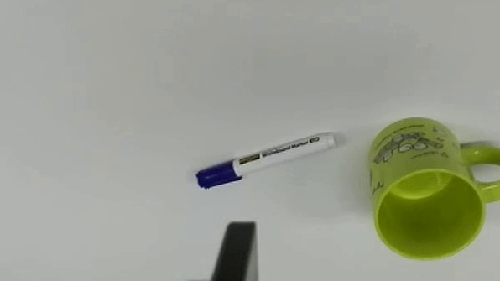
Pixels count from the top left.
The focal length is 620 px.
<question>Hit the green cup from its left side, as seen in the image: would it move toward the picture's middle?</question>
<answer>no</answer>
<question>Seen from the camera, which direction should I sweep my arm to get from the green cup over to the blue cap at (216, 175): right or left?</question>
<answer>left</answer>
